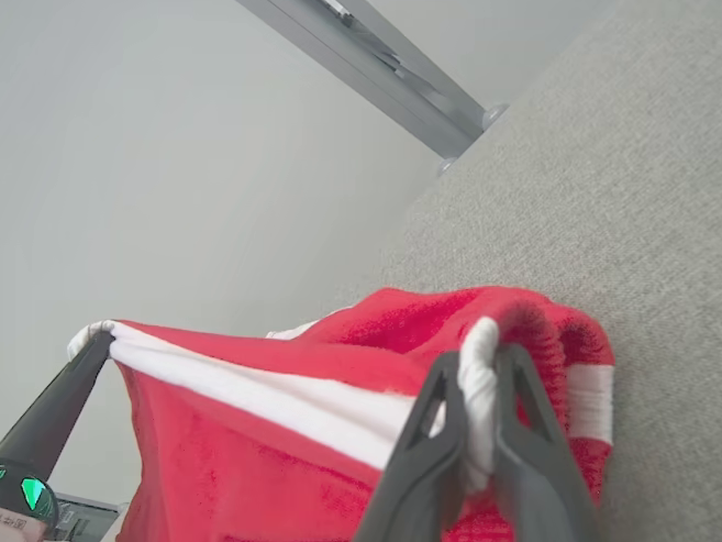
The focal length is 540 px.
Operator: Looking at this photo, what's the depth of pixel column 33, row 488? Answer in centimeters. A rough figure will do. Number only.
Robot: 29
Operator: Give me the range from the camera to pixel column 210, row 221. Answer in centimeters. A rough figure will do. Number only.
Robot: 68
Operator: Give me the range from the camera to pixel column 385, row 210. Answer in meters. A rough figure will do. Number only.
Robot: 0.66
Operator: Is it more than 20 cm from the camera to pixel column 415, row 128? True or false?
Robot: True
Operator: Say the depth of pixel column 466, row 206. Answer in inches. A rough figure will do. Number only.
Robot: 10
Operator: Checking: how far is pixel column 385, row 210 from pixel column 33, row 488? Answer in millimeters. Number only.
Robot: 451
